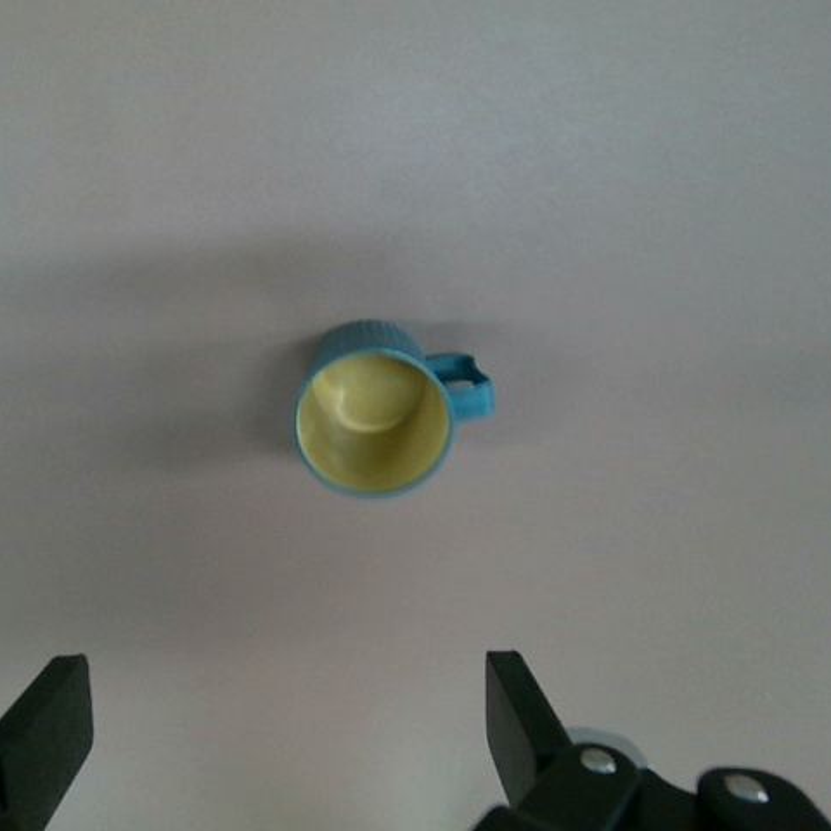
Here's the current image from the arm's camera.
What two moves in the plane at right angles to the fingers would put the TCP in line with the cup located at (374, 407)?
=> In the plane perpendicular to the gripper's axis, the tool must move to align with the cup located at (374, 407) by 4.0 cm to the right and 3.5 cm up.
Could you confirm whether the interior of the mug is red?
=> The interior of the mug is not red; it is yellow.
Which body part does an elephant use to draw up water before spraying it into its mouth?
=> An elephant uses its trunk to draw up water.
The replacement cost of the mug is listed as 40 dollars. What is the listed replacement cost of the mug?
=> 40 dollars
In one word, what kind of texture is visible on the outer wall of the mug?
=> Ridged
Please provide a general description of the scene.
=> A single blue mug with a yellow interior rests on a plain, light grey surface, with its handle pointing to the right. Soft shadows extend across the surface around it. Two dark gripper fingers are visible along the bottom edge of the image.
